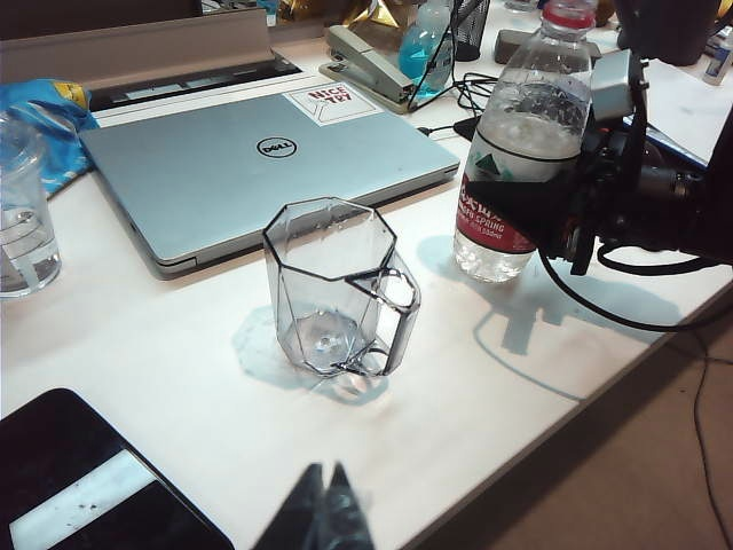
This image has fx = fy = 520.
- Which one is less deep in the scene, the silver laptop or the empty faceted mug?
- The empty faceted mug
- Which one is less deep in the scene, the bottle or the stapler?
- The bottle
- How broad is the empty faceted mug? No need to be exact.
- 89 mm
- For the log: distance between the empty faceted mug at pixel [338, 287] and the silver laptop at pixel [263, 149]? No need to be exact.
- 291 mm
